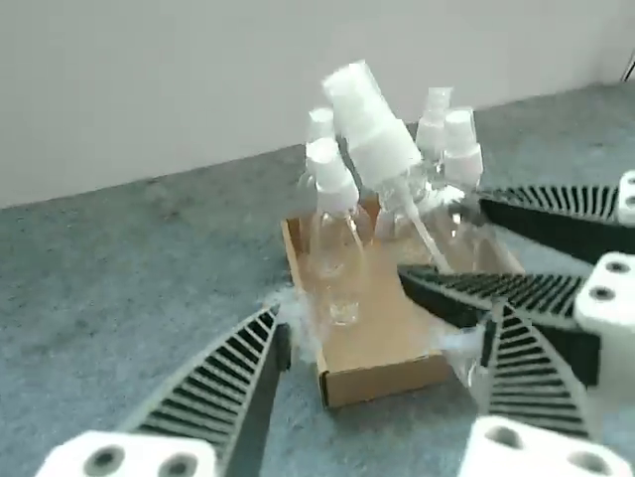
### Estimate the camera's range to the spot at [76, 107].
approx. 45 centimetres

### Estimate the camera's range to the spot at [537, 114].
approx. 59 centimetres

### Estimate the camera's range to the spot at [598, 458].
approx. 7 centimetres

